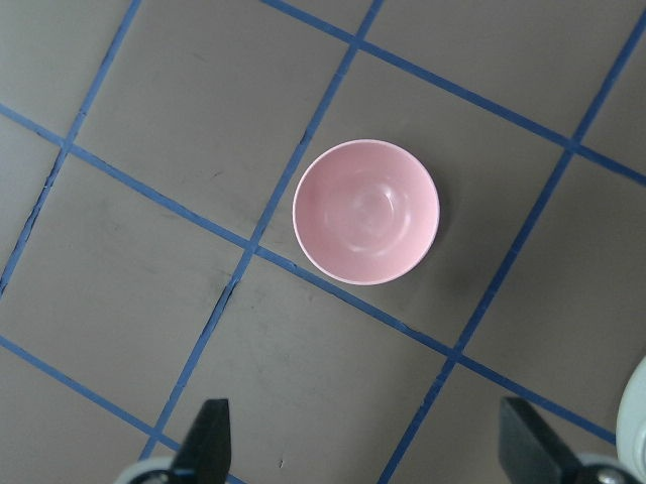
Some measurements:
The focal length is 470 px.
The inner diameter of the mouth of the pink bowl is 5.0 in.
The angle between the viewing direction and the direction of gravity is 8 deg.
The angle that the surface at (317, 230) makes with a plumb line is 27 deg.
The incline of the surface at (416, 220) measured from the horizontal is 54 deg.
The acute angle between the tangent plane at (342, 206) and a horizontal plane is 4 deg.
